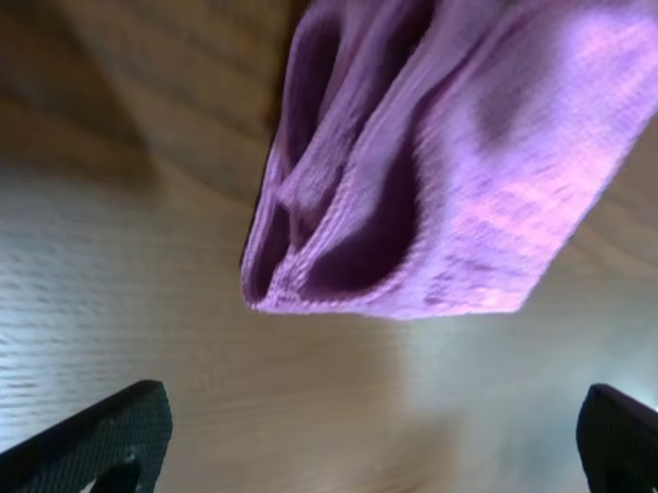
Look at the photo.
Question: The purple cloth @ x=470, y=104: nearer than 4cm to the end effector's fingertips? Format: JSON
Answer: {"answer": false}

